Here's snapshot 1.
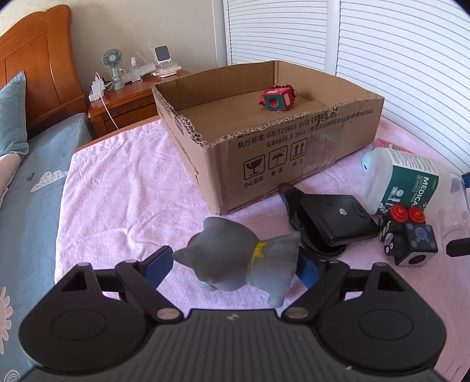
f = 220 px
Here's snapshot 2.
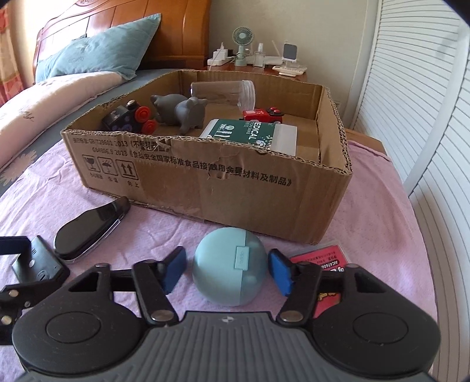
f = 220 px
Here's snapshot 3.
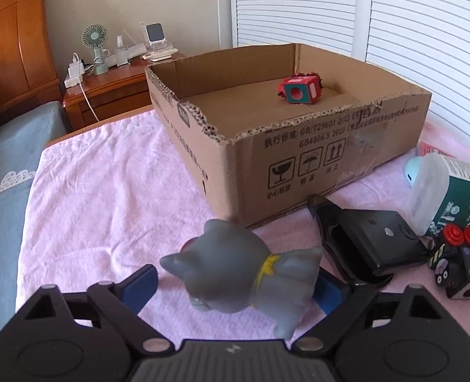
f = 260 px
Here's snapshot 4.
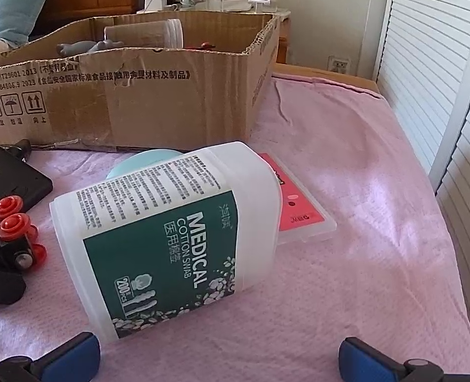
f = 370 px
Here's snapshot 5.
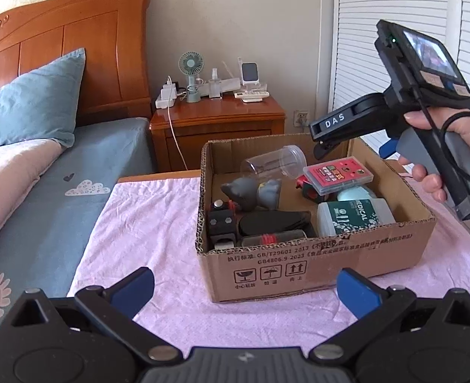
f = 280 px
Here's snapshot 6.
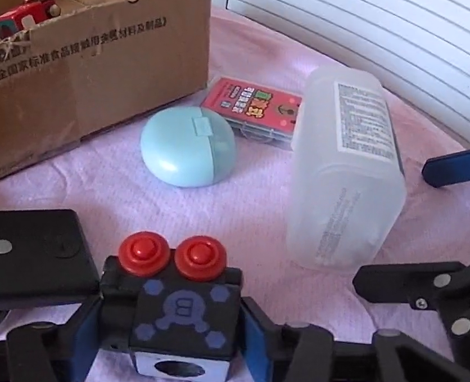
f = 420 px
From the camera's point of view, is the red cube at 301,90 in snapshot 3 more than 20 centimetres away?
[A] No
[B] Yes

B

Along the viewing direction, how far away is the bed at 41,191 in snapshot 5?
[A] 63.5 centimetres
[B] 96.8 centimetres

A

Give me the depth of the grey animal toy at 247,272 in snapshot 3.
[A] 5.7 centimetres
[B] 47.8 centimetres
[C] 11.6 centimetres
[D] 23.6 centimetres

C

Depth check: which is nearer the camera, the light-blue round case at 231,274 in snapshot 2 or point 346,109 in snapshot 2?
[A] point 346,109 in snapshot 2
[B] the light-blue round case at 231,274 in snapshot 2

B

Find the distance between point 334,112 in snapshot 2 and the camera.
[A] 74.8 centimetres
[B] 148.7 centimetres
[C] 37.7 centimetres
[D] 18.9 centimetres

D

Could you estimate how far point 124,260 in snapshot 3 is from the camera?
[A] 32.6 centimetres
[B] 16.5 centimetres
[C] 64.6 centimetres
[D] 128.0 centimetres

B

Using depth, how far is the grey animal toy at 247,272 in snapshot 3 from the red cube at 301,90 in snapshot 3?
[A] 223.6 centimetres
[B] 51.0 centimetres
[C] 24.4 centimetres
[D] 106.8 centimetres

C

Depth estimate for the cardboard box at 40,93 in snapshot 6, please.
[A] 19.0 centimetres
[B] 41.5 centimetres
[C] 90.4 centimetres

A

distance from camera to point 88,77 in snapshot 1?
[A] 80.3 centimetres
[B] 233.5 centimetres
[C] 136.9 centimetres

A

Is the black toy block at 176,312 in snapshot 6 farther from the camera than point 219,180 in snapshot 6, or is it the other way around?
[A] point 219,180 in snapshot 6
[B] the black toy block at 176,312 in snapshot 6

A

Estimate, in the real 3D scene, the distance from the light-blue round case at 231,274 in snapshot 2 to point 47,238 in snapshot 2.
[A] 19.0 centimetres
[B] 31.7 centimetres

A

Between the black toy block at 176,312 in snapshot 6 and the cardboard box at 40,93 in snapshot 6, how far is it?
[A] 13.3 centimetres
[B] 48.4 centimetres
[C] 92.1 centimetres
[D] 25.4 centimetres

A

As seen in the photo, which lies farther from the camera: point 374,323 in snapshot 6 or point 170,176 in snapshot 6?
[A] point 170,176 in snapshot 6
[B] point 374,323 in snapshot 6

A

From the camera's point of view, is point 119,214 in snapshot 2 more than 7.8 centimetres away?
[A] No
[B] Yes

B

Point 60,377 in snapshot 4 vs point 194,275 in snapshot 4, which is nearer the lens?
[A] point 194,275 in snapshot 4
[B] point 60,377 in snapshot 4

B

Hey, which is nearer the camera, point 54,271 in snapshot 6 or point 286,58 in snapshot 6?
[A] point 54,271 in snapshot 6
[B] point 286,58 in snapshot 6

A

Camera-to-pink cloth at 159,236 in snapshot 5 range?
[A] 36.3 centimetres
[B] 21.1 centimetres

A

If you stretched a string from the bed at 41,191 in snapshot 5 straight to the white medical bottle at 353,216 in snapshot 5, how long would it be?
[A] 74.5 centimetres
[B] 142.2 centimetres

A

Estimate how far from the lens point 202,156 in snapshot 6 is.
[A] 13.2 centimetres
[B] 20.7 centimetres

B

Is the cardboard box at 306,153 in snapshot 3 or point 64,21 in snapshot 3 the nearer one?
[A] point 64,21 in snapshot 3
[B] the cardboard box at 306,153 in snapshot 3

B

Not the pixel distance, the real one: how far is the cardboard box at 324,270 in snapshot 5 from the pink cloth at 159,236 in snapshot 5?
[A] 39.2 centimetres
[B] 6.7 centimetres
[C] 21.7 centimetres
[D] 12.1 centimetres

C

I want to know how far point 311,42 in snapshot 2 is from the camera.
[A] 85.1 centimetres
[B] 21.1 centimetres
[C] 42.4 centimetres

A

